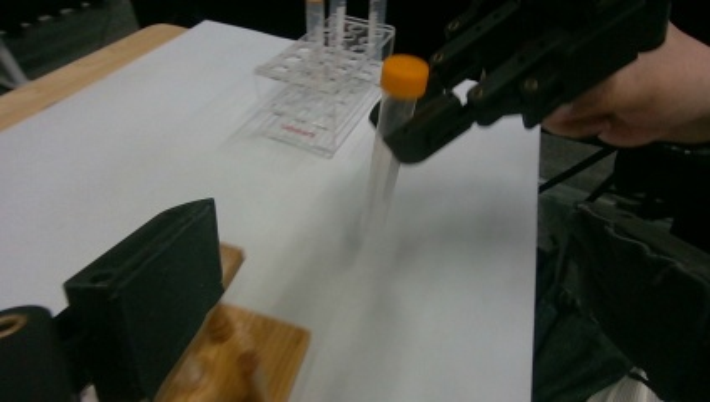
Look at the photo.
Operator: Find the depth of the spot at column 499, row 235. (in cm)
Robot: roughly 30.1 cm
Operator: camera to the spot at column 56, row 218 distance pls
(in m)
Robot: roughly 0.284 m
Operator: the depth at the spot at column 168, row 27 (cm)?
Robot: roughly 57.6 cm
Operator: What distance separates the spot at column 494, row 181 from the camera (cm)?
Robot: roughly 34.6 cm
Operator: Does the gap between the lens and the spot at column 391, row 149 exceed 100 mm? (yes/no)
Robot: yes
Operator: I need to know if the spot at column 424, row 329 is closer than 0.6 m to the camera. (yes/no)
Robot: yes
